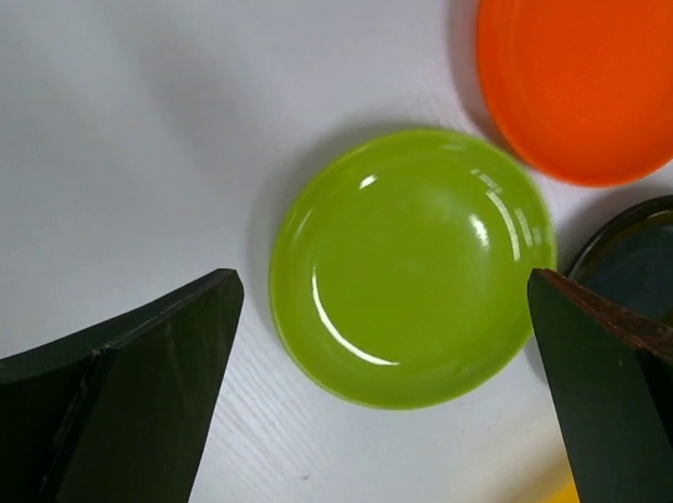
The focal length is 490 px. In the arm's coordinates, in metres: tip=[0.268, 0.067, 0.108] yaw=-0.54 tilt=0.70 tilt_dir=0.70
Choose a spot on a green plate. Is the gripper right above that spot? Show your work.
Green plate: pixel (407, 250)
Where the gripper would land: (338, 214)
Error right in the picture ≈ 0.035 m
Error up in the picture ≈ -0.022 m
Picture right, in the arm's axes = (cos(yaw), sin(yaw)) = (cos(-0.54), sin(-0.54)) = (0.858, -0.514)
Picture up, in the arm's axes = (-sin(yaw), cos(yaw)) = (0.514, 0.858)
Move = error right · picture right + error up · picture up = 0.035 · (0.858, -0.514) + (-0.022) · (0.514, 0.858) = (0.019, -0.037) m
Target = tip + move = (0.268, 0.067) + (0.019, -0.037) = (0.287, 0.030) m
Distance to move = √(0.019² + (-0.037)²) = 0.042 m
Lined up (within 0.02 m)? 0.042 ≥ 0.02, so no
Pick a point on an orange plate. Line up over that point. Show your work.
Orange plate: pixel (612, 19)
Where the gripper would land: (338, 214)
Error right in the picture ≈ 0.143 m
Error up in the picture ≈ 0.095 m
Picture right, in the arm's axes = (cos(yaw), sin(yaw)) = (cos(-0.54), sin(-0.54)) = (0.858, -0.514)
Picture up, in the arm's axes = (-sin(yaw), cos(yaw)) = (0.514, 0.858)
Move = error right · picture right + error up · picture up = 0.143 · (0.858, -0.514) + 0.095 · (0.514, 0.858) = (0.172, 0.008) m
Target = tip + move = (0.268, 0.067) + (0.172, 0.008) = (0.440, 0.075) m
Distance to move = √(0.172² + 0.008²) = 0.172 m
Lined up to begin with (within 0.02 m)? 0.172 ≥ 0.02, so no
